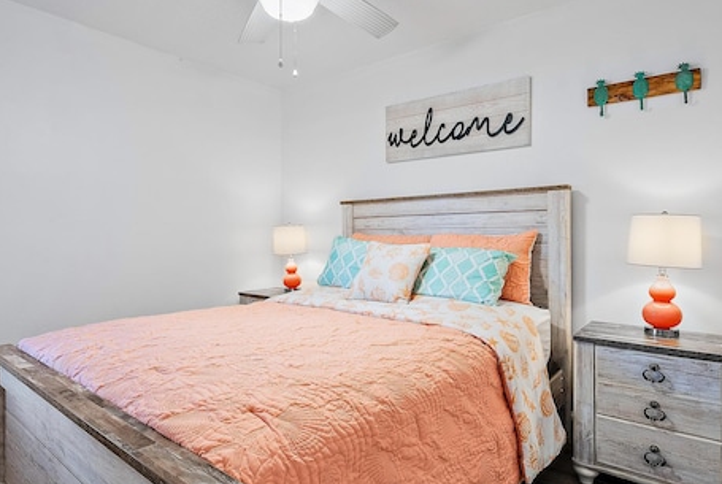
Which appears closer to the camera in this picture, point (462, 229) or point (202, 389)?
point (202, 389)

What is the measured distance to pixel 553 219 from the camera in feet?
8.46

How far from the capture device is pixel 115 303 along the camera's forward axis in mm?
3020

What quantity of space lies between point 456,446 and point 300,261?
2780mm

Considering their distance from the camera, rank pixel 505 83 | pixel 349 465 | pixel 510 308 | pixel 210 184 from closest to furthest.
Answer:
pixel 349 465, pixel 510 308, pixel 505 83, pixel 210 184

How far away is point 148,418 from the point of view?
3.56 ft

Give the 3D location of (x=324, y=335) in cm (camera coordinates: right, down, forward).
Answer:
(-15, 37, 182)

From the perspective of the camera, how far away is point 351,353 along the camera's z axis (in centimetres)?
154

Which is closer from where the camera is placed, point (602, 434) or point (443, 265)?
point (602, 434)

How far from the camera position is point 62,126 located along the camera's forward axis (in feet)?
9.17

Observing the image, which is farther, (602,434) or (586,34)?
(586,34)

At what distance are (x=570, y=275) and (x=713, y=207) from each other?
72cm

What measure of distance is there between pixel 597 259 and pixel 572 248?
14cm

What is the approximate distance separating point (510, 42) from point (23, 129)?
2.95 meters

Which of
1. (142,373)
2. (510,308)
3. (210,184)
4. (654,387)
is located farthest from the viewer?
(210,184)

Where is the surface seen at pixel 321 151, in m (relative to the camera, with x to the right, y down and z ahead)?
(-0.34, -0.77, 3.88)

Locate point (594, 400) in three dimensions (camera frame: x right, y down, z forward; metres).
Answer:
(1.04, 0.71, 2.05)

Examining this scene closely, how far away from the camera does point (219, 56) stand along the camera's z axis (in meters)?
3.36

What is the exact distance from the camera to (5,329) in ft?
8.43

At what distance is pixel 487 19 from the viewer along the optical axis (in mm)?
2818

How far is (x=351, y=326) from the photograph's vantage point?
2.00 meters

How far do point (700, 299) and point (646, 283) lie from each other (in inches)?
9.2

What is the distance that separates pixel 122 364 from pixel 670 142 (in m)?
2.64
